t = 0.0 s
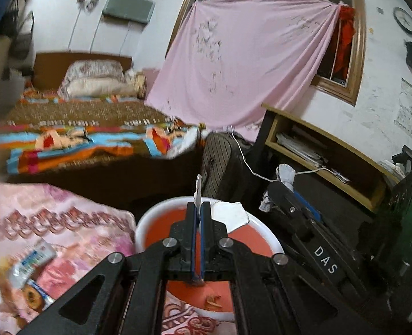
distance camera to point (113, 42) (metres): 1.692
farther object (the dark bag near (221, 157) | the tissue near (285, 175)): dark bag
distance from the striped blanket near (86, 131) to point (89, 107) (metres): 0.595
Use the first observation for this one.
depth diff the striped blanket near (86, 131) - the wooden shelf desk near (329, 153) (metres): 0.112
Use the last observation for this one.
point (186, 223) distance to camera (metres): 0.096
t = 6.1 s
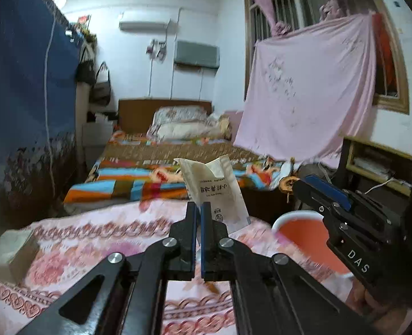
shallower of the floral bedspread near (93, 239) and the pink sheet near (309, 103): floral bedspread
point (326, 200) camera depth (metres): 0.119
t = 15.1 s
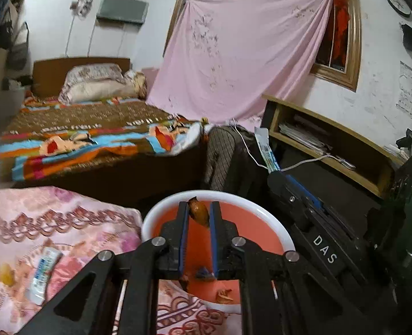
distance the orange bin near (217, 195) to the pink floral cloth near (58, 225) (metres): 0.320
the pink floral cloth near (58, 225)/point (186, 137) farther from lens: point (186, 137)
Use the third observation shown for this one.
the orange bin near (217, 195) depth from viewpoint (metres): 0.393
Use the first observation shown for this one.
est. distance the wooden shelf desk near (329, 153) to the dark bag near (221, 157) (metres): 0.499
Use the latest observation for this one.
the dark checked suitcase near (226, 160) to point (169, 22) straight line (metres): 1.710
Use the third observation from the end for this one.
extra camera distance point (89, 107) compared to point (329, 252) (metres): 1.032
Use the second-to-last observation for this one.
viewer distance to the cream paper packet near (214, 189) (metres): 0.136
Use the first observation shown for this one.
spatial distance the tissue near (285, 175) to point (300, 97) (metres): 0.839
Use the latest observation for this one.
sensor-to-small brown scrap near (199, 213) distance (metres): 0.120
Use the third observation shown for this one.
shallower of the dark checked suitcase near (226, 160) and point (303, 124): point (303, 124)
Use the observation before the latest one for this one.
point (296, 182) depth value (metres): 0.146
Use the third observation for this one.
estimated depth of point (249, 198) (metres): 0.798
